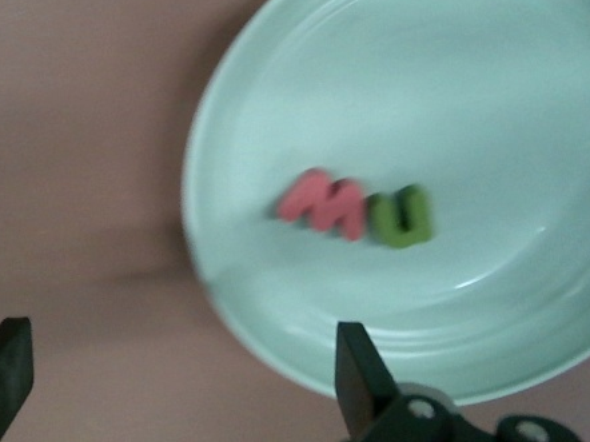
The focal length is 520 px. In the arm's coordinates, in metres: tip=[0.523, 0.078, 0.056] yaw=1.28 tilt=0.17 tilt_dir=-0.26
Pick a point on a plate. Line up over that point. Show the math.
Plate: at (457, 52)
Going straight down, the gripper lands at: (194, 243)
Error right in the picture ≈ 0.101 m
Error up in the picture ≈ 0.081 m
Picture right, in the arm's axes = (cos(yaw), sin(yaw)) = (cos(1.28), sin(1.28)) = (0.287, 0.958)
Picture up, in the arm's axes = (-sin(yaw), cos(yaw)) = (-0.958, 0.287)
Move = error right × picture right + error up × picture up = 0.101 × (0.287, 0.958) + 0.081 × (-0.958, 0.287) = (-0.049, 0.120) m
Target = tip + move = (0.523, 0.078) + (-0.049, 0.120) = (0.474, 0.198) m
Distance to move = √((-0.049)² + 0.120²) = 0.130 m
Lined up before the move (within 0.02 m)? 0.130 ≥ 0.02, so no
